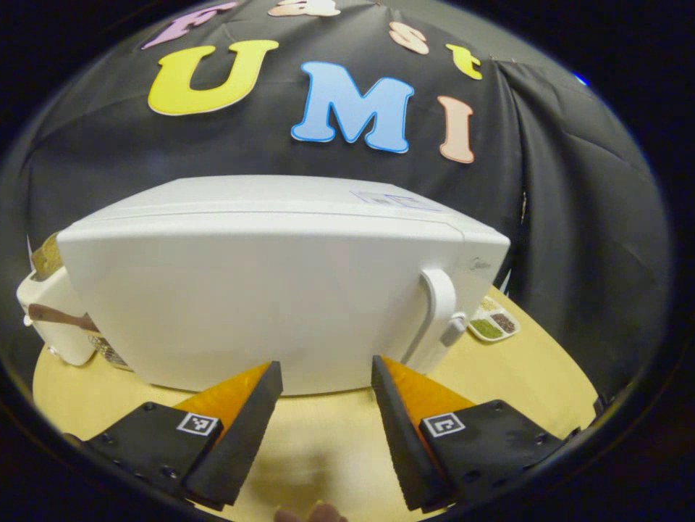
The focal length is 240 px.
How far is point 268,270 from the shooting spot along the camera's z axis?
144 mm

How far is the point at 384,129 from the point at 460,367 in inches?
28.73

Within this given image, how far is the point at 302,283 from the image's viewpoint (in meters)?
0.16

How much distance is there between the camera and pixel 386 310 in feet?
0.65

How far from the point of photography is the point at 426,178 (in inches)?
28.89

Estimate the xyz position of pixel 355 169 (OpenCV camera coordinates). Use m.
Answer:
(0.028, -0.311, 0.642)

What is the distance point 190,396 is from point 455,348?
463 mm

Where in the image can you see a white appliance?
(67,341)

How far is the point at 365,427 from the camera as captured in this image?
0.732 ft

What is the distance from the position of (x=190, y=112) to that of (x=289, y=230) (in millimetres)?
600

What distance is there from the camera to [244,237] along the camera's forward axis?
0.423 ft

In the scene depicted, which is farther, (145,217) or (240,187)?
(240,187)

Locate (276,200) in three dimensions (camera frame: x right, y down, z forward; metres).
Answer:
(-0.058, -0.057, 0.178)

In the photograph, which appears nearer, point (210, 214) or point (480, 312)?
point (210, 214)

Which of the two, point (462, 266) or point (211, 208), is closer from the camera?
point (211, 208)

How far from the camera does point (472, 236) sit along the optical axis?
0.19m

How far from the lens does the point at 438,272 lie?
18.8 centimetres

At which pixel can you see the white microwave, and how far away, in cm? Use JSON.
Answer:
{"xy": [268, 289], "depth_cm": 15.2}

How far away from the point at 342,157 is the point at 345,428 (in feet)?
2.30
